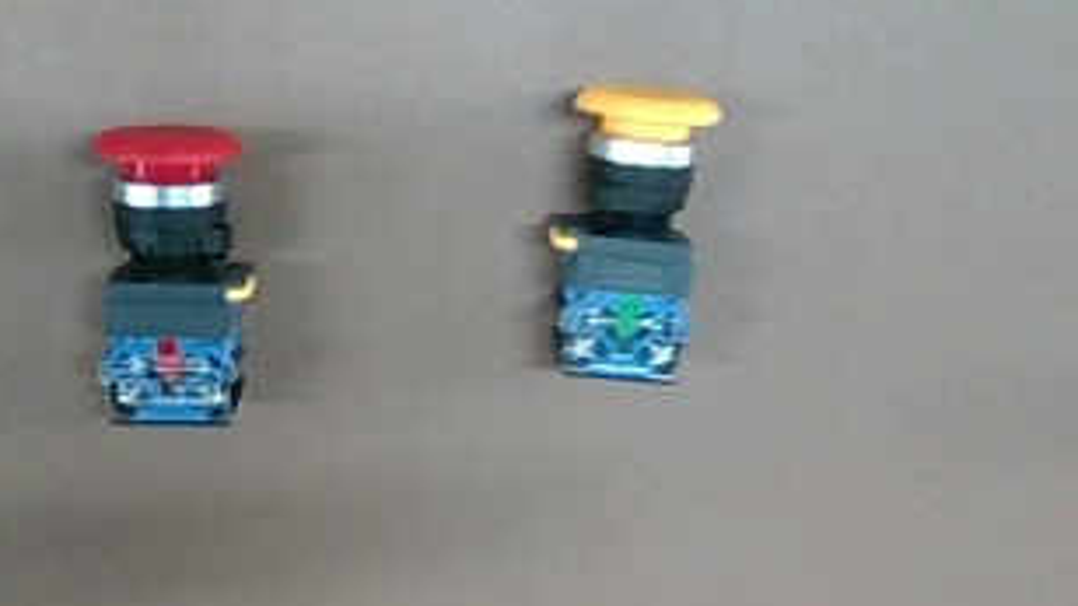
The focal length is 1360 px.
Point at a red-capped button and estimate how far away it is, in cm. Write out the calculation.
Location: (145, 152)
Edge pixels: (96, 155), (236, 155)
Size in the image = 236 − 96 = 140 px
Actual size ≈ 3.5 cm
Distance from the camera = focal length × actual size / size in the image = 1360 × 3.5 / 140 = 34.0 cm
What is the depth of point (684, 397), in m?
0.41
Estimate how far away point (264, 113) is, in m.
0.37
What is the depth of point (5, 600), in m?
0.41
